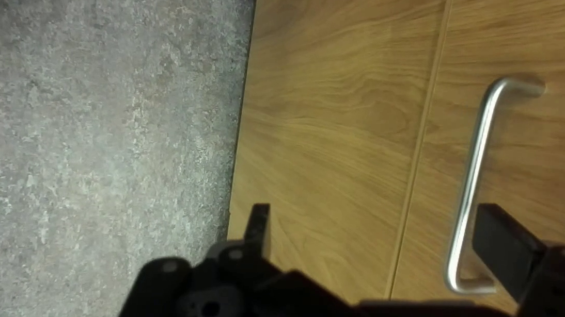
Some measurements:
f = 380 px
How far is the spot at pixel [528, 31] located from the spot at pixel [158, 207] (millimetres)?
843

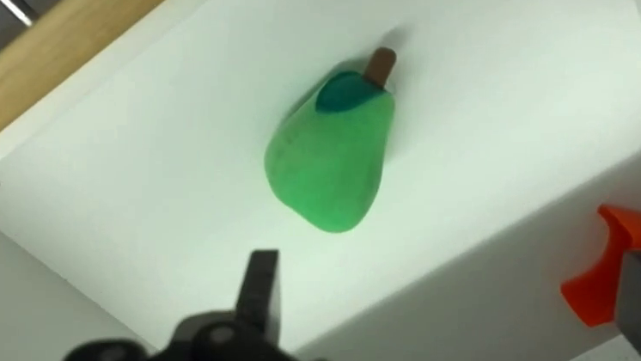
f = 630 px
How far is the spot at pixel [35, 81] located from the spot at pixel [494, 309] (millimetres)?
357

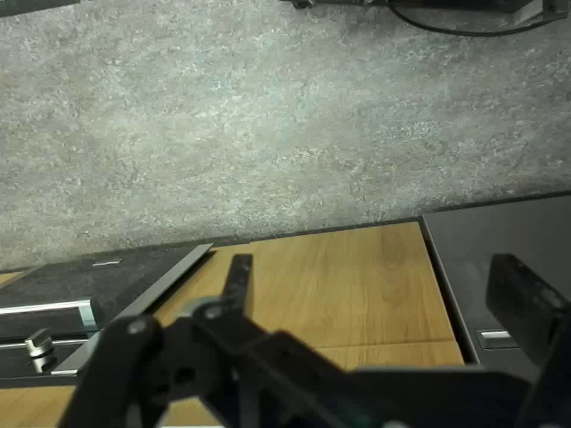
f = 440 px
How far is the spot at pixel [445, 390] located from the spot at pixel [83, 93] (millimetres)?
1446

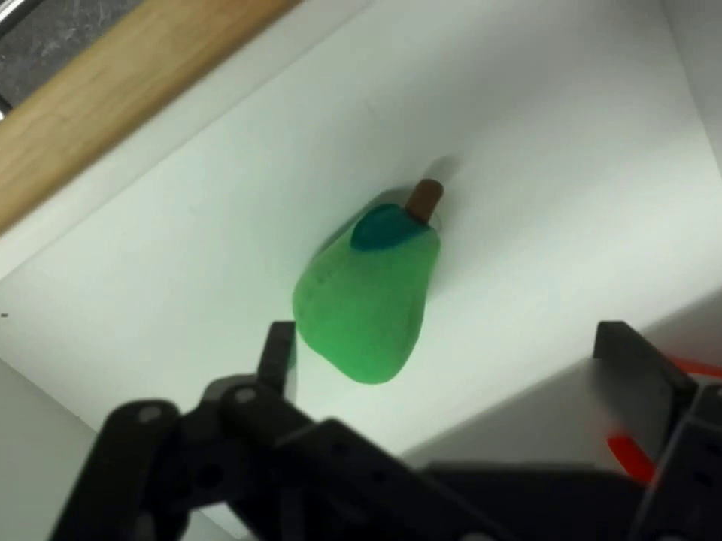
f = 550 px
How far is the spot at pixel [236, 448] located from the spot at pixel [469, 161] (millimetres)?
201

